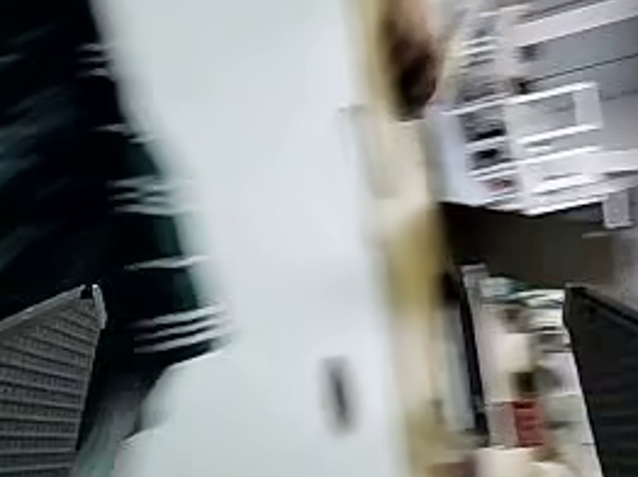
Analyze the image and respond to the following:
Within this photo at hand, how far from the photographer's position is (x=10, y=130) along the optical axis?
0.21 metres

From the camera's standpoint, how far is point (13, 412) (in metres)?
0.08

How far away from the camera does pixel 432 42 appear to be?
2.764 ft

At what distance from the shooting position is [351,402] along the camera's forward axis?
449 millimetres

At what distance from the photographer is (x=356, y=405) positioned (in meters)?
0.46

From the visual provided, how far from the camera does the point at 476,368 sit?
2.635ft

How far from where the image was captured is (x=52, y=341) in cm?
8.8
